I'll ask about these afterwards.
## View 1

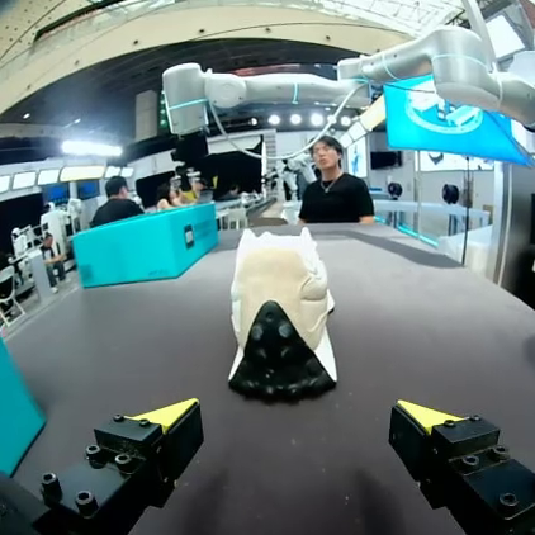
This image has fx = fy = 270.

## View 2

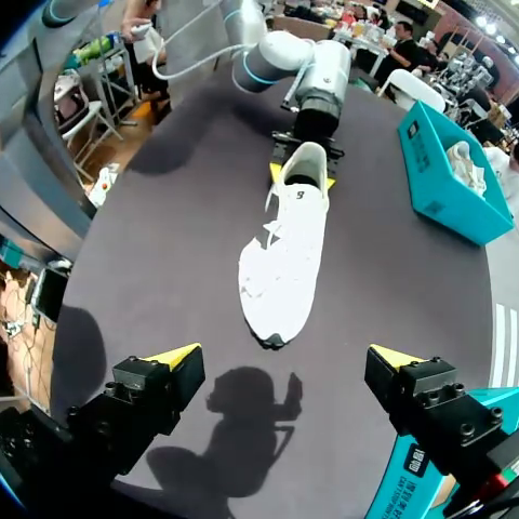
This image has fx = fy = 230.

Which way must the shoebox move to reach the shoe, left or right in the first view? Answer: Right
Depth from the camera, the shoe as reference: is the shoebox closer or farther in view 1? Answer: Farther
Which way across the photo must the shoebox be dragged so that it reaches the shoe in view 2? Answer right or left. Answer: Left
